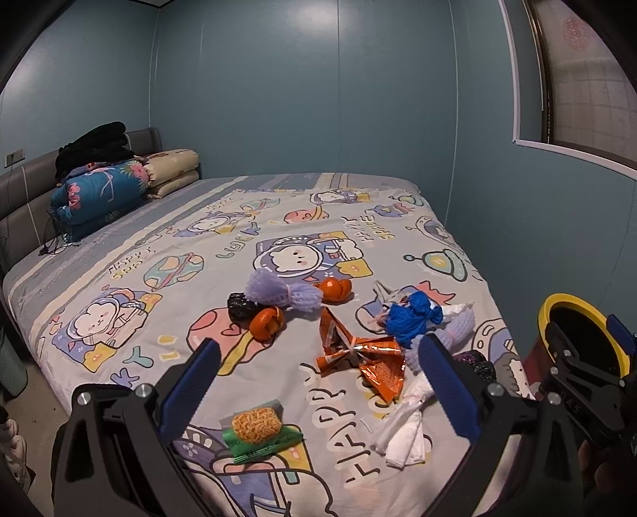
[request] How far is it from the spot at (x=461, y=185) over to the spot at (x=186, y=173), in feet?
[reply] approximately 6.8 feet
[request] Between the spot at (x=461, y=185) and the spot at (x=508, y=134), which is further from where the shot was taken?
[reply] the spot at (x=461, y=185)
[request] Which of the spot at (x=372, y=288) and the spot at (x=408, y=95) is at the front, depth-wise?
[reply] the spot at (x=372, y=288)
